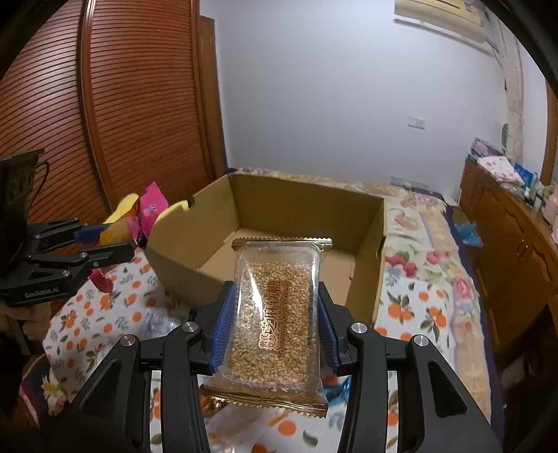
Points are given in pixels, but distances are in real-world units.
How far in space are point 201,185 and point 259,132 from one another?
3.574ft

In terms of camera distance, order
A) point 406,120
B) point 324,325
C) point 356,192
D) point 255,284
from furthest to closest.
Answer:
point 406,120 > point 356,192 > point 255,284 > point 324,325

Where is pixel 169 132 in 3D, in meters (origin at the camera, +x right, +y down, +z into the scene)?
(-0.532, -0.503, 0.924)

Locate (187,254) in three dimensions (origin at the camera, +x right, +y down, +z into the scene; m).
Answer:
(-0.148, 0.041, 0.349)

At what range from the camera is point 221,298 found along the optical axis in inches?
3.93

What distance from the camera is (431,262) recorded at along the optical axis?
2.240 ft

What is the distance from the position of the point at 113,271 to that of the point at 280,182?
1.316 ft

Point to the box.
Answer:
[366, 271]

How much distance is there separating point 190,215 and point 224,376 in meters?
0.300

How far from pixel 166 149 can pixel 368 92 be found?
5.356 ft

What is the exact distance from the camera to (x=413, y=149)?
5.069 feet

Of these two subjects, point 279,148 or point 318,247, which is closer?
point 318,247

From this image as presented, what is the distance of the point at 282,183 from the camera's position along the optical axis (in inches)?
14.90

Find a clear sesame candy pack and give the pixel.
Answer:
(275, 314)

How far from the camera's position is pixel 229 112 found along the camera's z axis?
2.001m

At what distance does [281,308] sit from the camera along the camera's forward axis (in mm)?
104

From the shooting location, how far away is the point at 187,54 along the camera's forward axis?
32.54 inches

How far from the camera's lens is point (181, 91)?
90.3 centimetres

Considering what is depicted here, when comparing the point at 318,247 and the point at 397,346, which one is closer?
the point at 397,346
